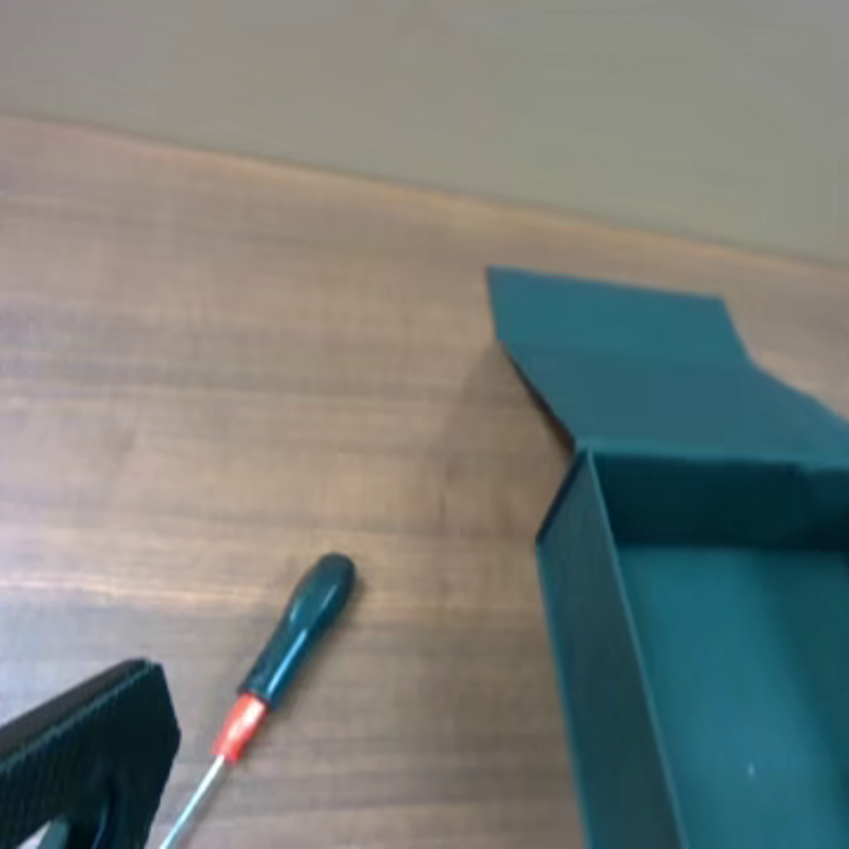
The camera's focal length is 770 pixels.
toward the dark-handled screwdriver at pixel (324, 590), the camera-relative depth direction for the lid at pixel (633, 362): closer
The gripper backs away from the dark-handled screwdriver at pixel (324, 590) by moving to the right.
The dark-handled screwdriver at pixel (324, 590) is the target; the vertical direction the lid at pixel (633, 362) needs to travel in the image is down.
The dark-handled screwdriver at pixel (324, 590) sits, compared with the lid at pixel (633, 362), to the left in the photo.
